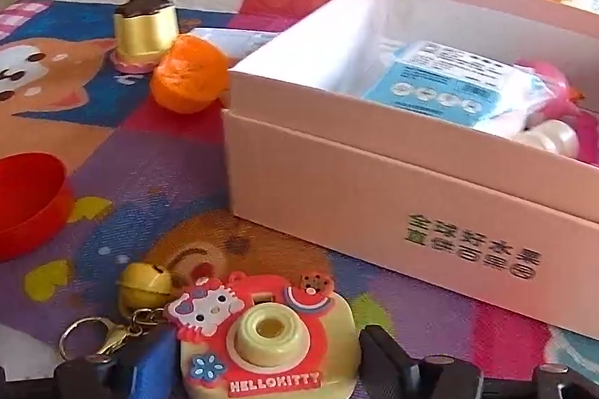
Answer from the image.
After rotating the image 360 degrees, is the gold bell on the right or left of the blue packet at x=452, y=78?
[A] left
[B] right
[A] left
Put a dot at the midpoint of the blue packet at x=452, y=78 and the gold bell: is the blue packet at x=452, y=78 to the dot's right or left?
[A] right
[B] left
[A] right
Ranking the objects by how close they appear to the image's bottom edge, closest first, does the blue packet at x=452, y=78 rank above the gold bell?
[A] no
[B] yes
[A] no
